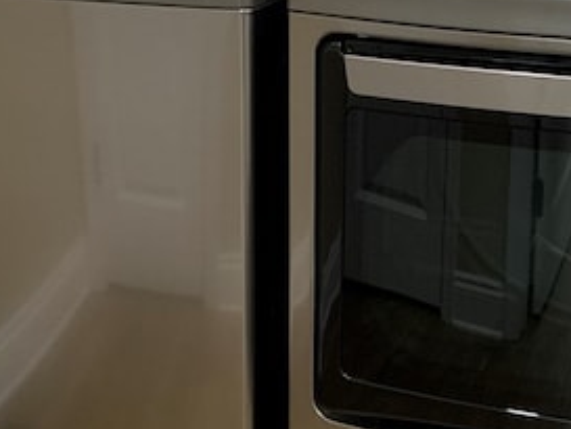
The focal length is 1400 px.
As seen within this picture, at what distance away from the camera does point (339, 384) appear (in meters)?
1.64

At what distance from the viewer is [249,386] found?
167 cm

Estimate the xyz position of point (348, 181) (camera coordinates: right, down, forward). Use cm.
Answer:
(7, -4, 156)

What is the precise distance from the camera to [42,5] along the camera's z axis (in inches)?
62.8

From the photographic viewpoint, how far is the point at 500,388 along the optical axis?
1566 millimetres

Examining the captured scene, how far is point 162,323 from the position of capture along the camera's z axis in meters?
1.67

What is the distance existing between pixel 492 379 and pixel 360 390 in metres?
0.16

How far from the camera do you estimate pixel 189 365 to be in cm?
168

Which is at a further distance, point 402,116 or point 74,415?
point 74,415

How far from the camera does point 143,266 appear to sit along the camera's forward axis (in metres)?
1.65

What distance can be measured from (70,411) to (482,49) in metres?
0.71

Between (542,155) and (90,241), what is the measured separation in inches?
21.6

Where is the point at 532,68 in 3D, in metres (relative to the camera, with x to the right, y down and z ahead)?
(0.25, -0.15, 1.40)

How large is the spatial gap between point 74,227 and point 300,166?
294 millimetres

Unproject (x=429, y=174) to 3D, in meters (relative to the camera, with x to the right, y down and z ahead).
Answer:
(0.16, -0.04, 1.52)

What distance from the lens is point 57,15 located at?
159 centimetres

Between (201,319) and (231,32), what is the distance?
35cm

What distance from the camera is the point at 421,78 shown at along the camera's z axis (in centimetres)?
145

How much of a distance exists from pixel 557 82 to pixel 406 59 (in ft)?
0.53
